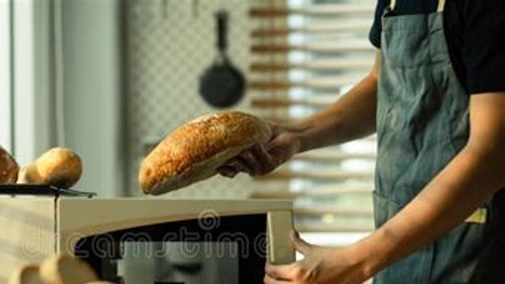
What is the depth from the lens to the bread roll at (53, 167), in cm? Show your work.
Edge pixels: (26, 167), (82, 167)
Real size across the line of sight: about 10.3 cm
Size in pixels = 82 - 26 = 56 px
Focal length: about 1600 px
Distance = focal length * real size / size in pixels = 1600 * 10.3 / 56 = 294.3 cm
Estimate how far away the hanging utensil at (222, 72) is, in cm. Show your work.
Edge pixels: (215, 12), (239, 102)
Real size across the line of sight: about 30.9 cm
Size in pixels = sqrt((239 - 215)^2 + (102 - 12)^2) = 93 px
Distance = focal length * real size / size in pixels = 1600 * 30.9 / 93 = 531.6 cm
